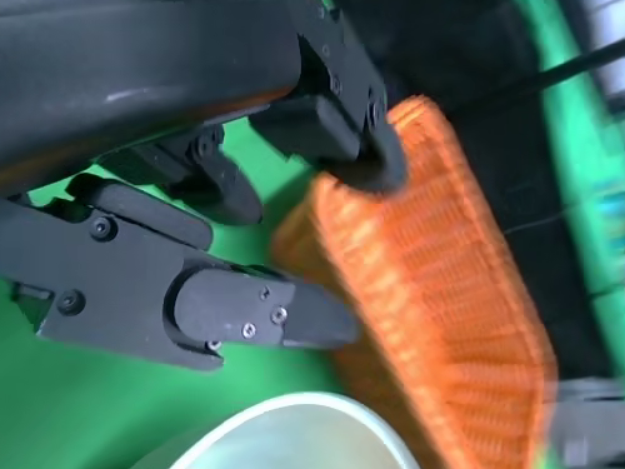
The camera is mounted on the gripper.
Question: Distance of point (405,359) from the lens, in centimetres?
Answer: 28.6 centimetres

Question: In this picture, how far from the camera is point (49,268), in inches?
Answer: 3.5 inches

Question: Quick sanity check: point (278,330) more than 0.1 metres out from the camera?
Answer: yes

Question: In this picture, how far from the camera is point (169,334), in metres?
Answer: 0.106 metres

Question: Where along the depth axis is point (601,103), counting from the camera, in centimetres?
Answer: 113.8 centimetres

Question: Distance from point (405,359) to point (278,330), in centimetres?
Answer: 18.3 centimetres

